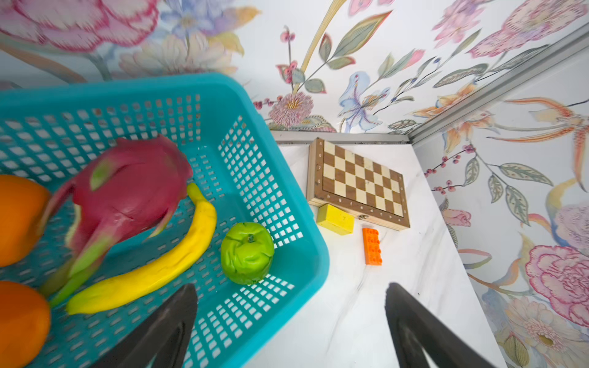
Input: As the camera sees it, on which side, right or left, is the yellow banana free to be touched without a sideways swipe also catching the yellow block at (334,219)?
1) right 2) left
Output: 2) left
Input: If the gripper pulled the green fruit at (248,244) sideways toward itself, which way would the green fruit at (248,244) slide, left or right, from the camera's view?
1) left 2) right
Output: 2) right
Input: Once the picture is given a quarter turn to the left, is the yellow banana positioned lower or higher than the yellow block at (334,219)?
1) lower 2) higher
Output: 1) lower
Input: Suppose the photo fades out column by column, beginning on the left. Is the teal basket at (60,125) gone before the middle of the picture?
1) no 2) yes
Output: 2) yes
